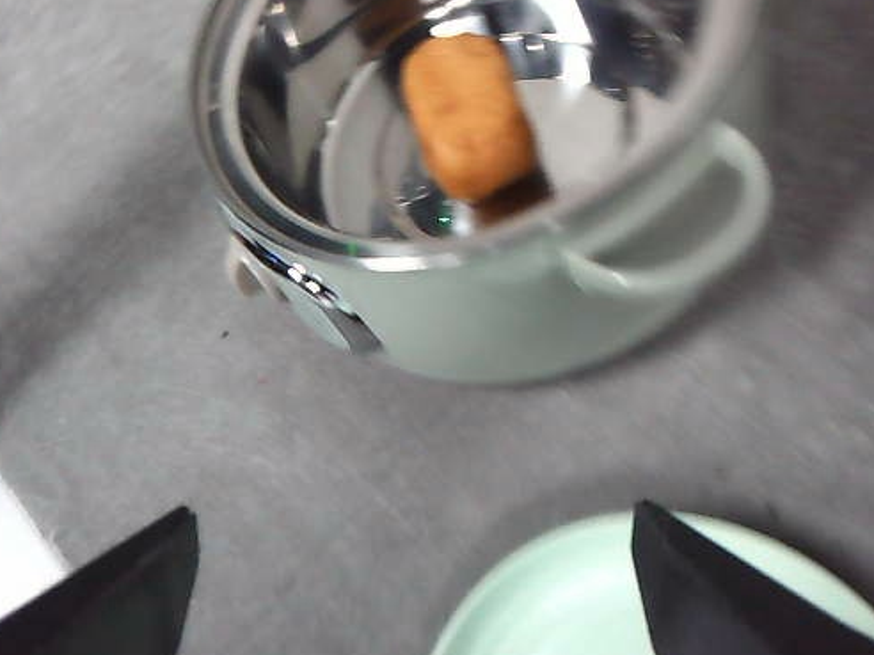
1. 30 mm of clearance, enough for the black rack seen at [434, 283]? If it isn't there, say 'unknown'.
unknown
